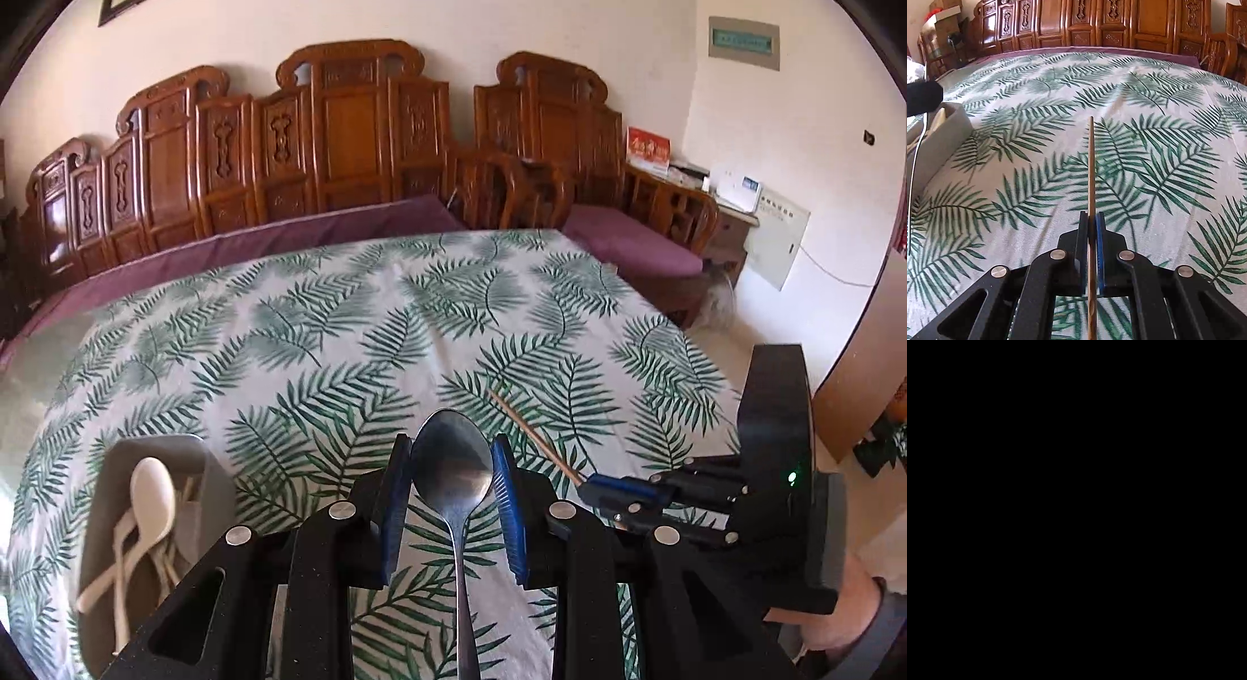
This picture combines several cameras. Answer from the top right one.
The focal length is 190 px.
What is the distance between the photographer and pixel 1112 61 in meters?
0.439

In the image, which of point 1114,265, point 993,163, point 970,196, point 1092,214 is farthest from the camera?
point 993,163

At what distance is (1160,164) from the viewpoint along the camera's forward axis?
193mm

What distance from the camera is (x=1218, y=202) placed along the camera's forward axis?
0.151m

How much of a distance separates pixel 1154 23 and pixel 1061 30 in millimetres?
633

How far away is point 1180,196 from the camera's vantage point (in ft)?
0.538

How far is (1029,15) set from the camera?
1055 mm

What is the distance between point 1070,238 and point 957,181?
19.8cm

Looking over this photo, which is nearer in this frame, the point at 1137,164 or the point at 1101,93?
the point at 1137,164

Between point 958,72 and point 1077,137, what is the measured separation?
90.2 centimetres

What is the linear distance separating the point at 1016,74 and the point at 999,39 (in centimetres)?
132.8

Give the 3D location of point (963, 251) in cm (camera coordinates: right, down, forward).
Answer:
(-11.5, 8.0, 15.1)

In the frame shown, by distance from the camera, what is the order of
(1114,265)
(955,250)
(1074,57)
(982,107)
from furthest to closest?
1. (1074,57)
2. (982,107)
3. (955,250)
4. (1114,265)

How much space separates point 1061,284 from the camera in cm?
6.7

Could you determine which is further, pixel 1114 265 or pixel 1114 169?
pixel 1114 169

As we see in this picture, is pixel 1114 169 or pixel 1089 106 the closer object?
pixel 1114 169

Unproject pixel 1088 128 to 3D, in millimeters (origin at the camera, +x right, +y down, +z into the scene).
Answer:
(14, -55, 248)

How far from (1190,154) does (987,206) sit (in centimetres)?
23.9

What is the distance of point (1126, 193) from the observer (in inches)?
6.92

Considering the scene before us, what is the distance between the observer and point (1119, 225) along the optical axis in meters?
0.155

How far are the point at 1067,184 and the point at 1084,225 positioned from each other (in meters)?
0.090

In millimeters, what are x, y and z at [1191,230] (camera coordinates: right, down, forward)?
(102, 54, 140)

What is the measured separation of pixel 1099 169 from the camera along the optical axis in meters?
0.199
